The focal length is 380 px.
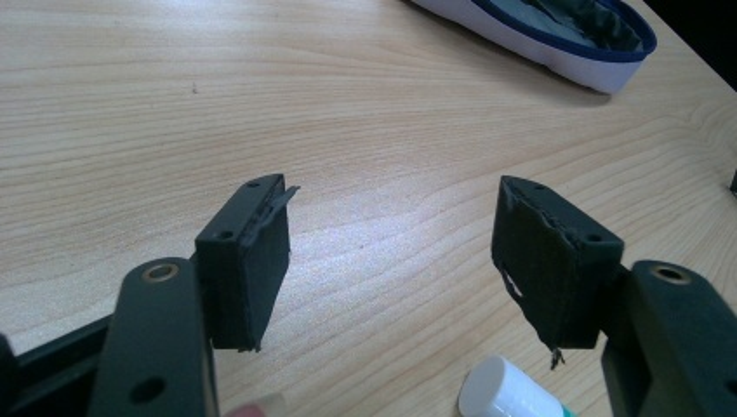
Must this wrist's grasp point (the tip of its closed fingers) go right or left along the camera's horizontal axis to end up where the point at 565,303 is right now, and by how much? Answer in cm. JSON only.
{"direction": "right", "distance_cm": 3.6}

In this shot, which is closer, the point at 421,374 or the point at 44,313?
the point at 44,313

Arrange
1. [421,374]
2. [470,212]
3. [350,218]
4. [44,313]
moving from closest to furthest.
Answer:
[44,313] < [421,374] < [350,218] < [470,212]

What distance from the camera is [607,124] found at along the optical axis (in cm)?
30.1

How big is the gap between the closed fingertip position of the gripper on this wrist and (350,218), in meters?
0.062

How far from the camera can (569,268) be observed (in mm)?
74

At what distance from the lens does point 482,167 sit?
0.217 m

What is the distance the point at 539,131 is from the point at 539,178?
45 millimetres

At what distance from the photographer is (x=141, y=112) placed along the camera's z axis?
15.6cm

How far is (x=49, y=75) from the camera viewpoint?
0.490 feet

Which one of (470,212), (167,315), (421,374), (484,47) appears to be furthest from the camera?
(484,47)

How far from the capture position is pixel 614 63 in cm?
27.8

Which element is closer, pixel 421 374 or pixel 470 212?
pixel 421 374

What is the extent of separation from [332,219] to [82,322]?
92 mm

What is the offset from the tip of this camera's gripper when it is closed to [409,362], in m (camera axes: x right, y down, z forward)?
(0.011, 0.064, 0.037)

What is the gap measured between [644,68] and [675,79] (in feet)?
0.167

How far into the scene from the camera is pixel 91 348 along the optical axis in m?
0.066

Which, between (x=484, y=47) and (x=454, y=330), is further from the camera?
(x=484, y=47)

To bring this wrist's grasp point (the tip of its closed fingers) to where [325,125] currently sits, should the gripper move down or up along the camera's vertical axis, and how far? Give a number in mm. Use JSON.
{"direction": "up", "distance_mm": 37}

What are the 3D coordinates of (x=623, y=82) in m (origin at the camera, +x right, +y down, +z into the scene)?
(0.209, -0.104, 0.308)

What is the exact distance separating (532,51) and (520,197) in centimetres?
22.9

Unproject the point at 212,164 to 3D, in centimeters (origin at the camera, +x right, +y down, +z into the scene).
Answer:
(-6.4, -1.8, 15.6)

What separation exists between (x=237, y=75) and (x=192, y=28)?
0.036 meters

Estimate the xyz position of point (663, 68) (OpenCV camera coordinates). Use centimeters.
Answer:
(32.8, -15.6, 41.6)

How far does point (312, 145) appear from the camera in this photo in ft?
0.591

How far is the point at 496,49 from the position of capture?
0.294 metres
